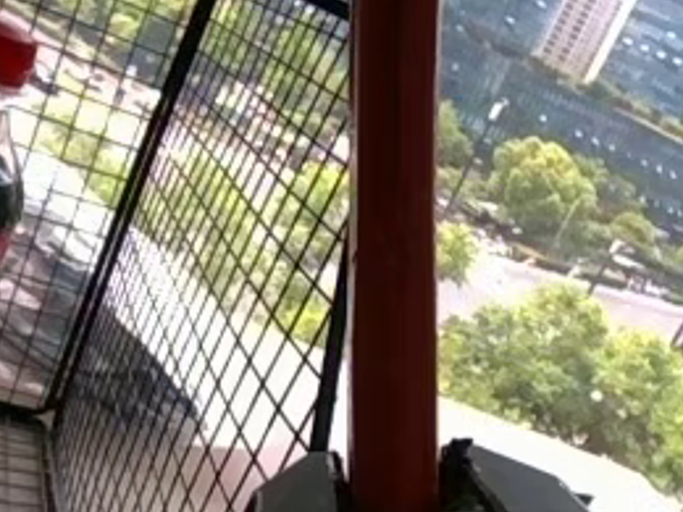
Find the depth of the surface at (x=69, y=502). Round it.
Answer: 36 centimeters
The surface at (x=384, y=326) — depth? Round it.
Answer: 8 centimeters
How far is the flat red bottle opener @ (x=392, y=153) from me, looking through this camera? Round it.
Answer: 9 centimeters
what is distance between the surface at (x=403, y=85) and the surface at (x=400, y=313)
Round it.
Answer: 2 centimeters
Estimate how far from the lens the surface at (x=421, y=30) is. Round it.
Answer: 9 centimeters
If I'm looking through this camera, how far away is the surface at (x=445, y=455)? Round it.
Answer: 9 centimeters
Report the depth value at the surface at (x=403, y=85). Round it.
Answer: 9 centimeters
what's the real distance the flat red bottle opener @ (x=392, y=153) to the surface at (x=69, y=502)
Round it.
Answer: 31 centimeters
